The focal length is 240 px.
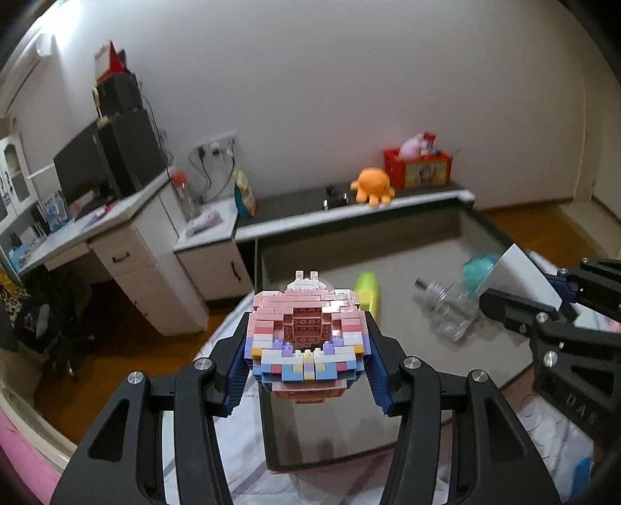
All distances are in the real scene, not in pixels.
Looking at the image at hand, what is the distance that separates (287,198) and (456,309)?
1085 mm

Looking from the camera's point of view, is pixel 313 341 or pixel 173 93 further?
pixel 173 93

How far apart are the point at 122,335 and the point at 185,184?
3.455 ft

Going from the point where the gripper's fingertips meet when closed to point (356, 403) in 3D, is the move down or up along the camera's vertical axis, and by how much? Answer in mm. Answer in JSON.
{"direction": "down", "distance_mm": 81}

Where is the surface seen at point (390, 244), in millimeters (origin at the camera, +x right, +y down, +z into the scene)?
(107, -14, 287)

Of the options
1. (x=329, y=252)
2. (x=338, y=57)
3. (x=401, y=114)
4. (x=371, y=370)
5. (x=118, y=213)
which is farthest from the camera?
(x=401, y=114)

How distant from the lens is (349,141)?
1.117 metres

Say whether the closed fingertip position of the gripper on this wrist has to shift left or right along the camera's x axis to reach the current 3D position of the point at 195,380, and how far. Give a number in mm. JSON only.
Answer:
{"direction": "left", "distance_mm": 36}

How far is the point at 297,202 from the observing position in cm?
113.4

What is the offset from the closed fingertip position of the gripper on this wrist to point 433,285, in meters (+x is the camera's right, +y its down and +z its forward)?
(0.125, -0.006, 0.076)

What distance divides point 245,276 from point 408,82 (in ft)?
4.268

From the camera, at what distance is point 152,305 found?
952mm

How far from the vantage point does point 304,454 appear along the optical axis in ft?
0.433

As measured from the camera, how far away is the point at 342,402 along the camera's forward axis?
16.3 cm

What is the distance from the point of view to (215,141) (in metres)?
1.037

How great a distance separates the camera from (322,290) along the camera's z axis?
0.357ft

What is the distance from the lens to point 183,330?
1.088m

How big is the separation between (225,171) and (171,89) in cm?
55.3

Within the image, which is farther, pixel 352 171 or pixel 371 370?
pixel 352 171

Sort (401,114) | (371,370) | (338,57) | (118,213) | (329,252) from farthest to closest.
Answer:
(401,114), (338,57), (118,213), (329,252), (371,370)

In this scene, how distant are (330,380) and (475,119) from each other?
1.670 metres

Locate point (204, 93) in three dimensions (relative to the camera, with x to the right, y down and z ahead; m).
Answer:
(-0.481, -0.778, 0.882)

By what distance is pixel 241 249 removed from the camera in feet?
3.343

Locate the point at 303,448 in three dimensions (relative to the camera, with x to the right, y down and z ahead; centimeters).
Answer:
(-0.1, 14.4, 13.6)

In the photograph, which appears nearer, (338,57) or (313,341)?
(313,341)

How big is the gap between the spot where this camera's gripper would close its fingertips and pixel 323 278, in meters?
0.146

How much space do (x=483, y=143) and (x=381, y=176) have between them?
0.954m
